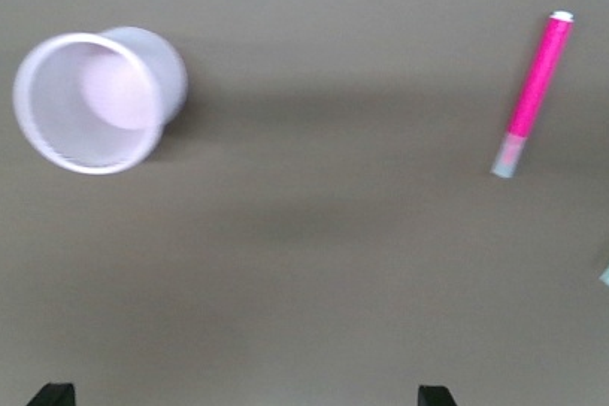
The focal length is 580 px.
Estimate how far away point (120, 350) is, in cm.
53.5
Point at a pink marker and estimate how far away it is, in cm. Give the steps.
Position in the image: (560, 20)
Edges: (501, 177), (564, 12)
Span in pixels = sqrt((564 - 501)^2 + (177 - 12)^2) = 177 px
True span: about 13.2 cm
Distance from the camera = focal length * true span / span in pixels = 580 * 13.2 / 177 = 43.3 cm
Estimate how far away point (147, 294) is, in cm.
51.5
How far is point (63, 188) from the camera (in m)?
0.483
